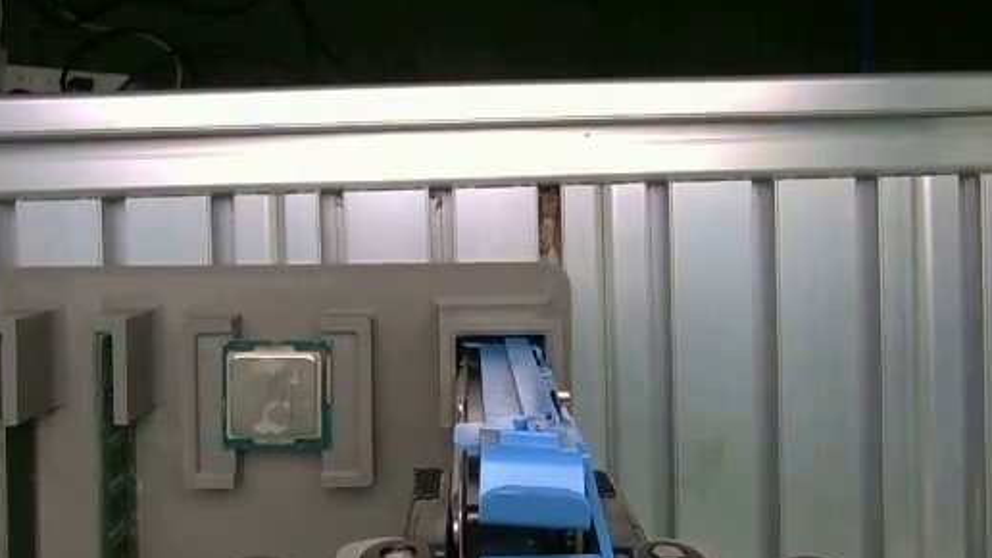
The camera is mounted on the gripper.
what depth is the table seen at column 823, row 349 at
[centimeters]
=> 28.6cm or so.
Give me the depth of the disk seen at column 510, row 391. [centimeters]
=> About 18.8cm from the camera.
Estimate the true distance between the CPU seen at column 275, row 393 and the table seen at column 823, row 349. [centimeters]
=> approx 20.2cm
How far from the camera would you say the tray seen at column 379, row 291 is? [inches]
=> Around 10.6in.
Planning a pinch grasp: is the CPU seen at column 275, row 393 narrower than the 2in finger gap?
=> yep
